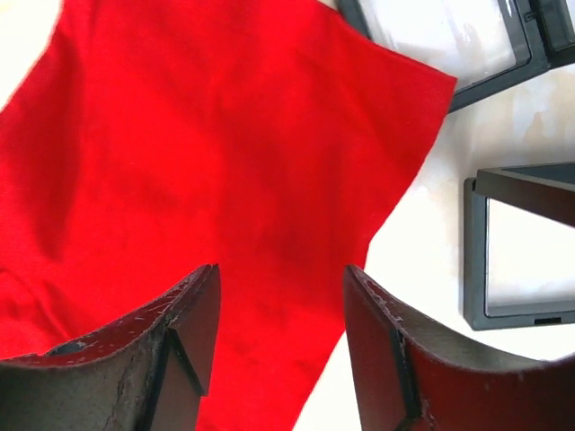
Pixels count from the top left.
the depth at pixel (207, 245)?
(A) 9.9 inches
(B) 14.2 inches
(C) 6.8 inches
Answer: C
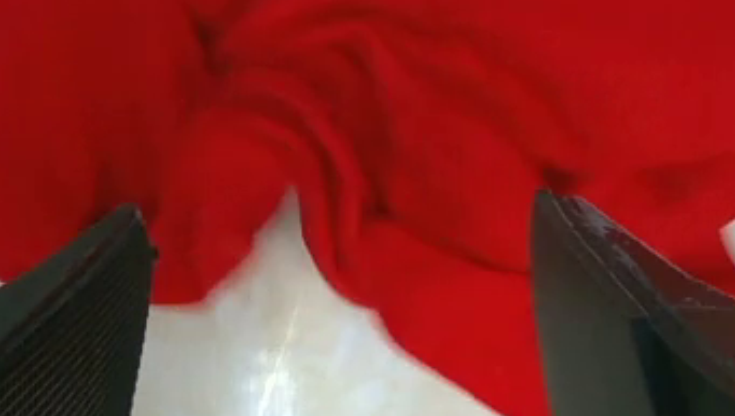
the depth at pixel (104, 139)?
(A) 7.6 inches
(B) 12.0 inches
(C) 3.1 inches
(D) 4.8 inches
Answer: B
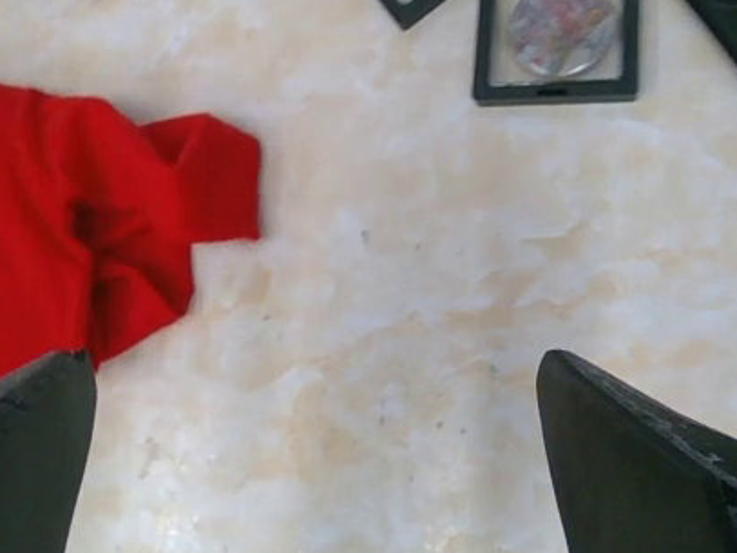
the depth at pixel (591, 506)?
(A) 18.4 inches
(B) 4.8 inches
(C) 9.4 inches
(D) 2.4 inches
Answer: B
